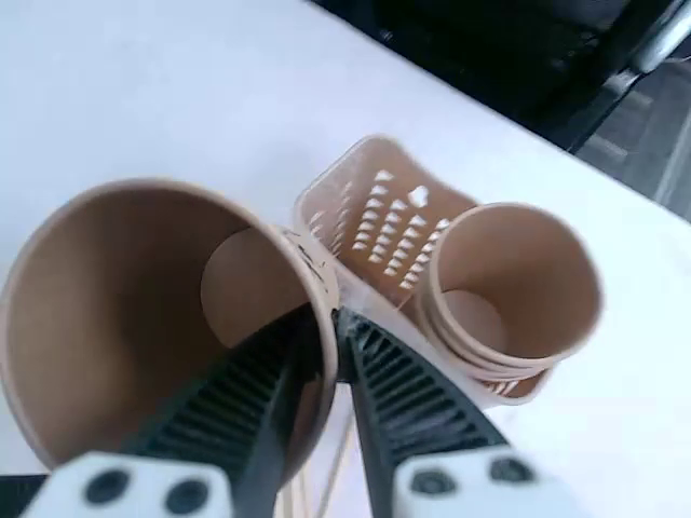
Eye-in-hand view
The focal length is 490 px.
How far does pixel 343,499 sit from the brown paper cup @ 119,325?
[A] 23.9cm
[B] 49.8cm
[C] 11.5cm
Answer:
[A]
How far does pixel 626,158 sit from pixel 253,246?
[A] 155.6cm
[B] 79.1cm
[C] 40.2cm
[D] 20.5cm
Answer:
[A]
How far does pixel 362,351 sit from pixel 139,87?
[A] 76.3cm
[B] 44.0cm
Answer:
[B]
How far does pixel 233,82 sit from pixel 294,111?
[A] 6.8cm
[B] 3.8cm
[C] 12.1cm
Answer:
[A]
